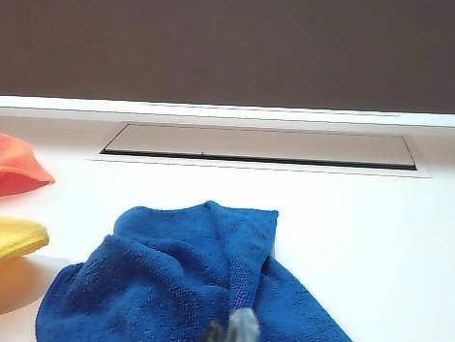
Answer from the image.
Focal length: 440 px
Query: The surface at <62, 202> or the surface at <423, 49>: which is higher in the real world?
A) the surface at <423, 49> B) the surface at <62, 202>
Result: A
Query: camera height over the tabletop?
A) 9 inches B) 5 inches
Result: A
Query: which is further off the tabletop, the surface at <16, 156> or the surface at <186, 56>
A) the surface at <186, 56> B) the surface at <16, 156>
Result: A
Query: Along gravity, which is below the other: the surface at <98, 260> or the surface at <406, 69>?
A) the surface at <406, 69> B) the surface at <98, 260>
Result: B
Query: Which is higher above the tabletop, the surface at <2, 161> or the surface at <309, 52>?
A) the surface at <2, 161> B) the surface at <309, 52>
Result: B
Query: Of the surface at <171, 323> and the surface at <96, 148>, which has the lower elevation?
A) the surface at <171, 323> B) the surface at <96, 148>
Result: B
